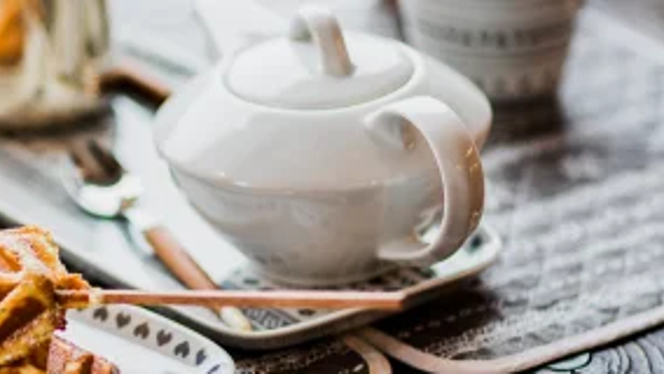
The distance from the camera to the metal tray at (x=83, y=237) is 1.01 m.
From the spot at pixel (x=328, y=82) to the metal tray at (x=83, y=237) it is 0.15 m.
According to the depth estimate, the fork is 1.03 m from the camera.
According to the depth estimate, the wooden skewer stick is 0.82 m from the camera.
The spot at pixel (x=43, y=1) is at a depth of 1.09 m.
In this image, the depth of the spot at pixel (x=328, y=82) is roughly 0.91 m.
